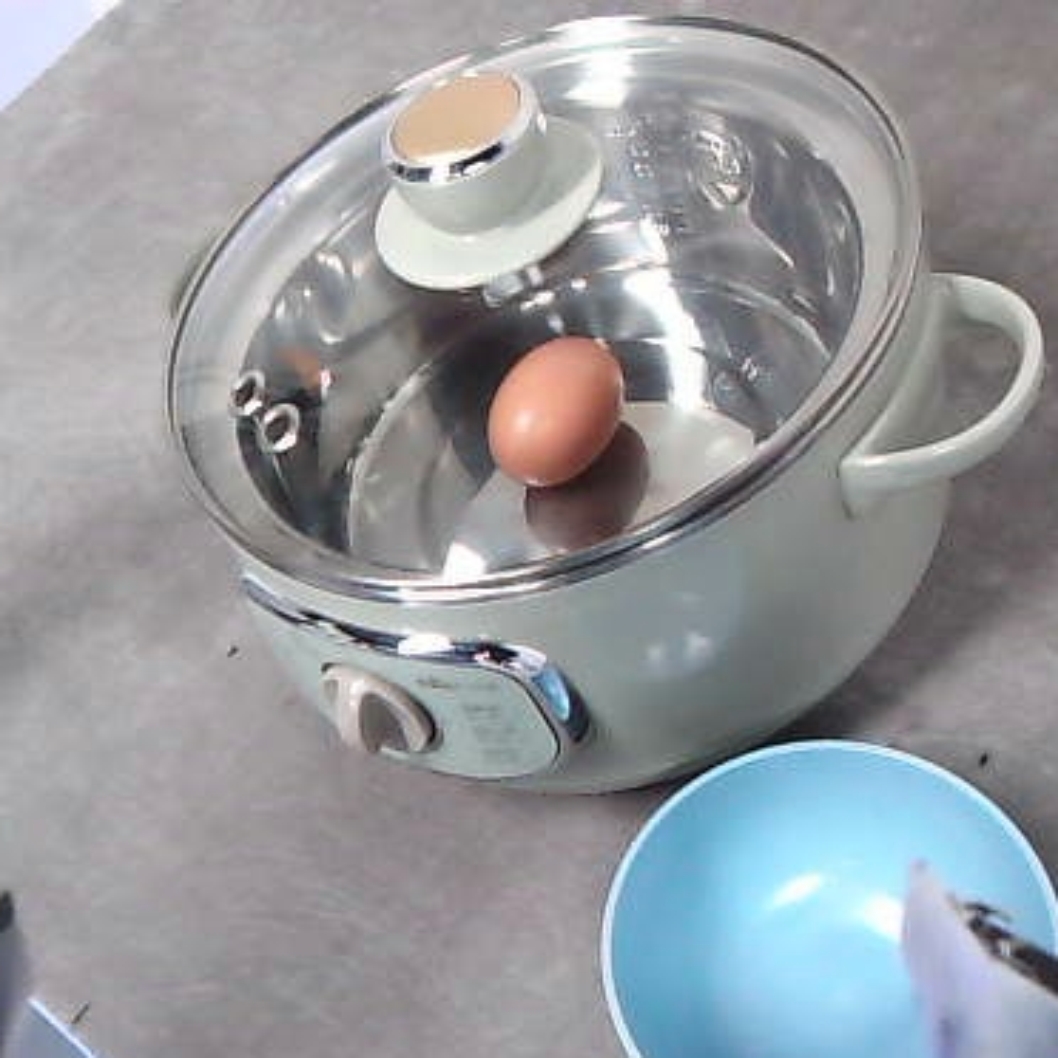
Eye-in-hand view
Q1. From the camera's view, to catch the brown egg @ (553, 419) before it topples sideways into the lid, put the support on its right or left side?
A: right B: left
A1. A

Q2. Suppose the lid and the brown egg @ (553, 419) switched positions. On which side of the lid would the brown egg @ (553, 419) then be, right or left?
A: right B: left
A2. A

